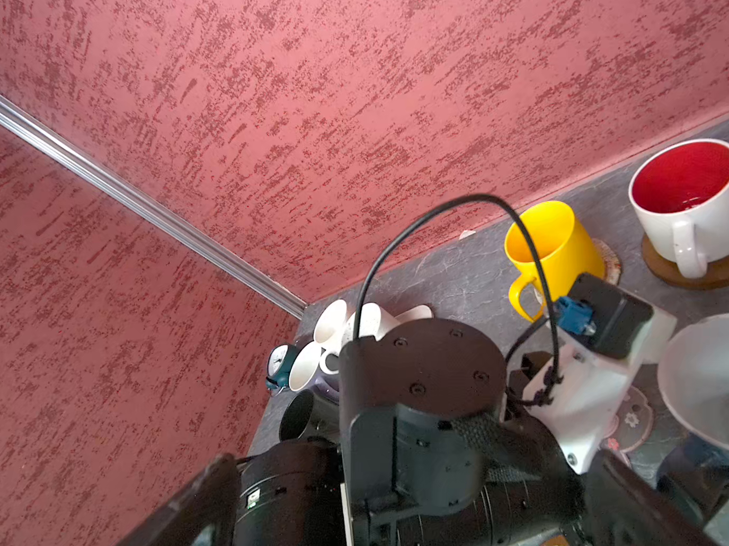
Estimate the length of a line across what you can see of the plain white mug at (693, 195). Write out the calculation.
Real span ≈ 11.0 cm
Endpoints: (670, 147), (723, 257)
Apparent span = √((723 - 670)² + (257 - 147)²) = 122 px
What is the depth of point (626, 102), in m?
0.469
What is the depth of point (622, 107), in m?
0.474
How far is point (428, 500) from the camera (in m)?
0.151
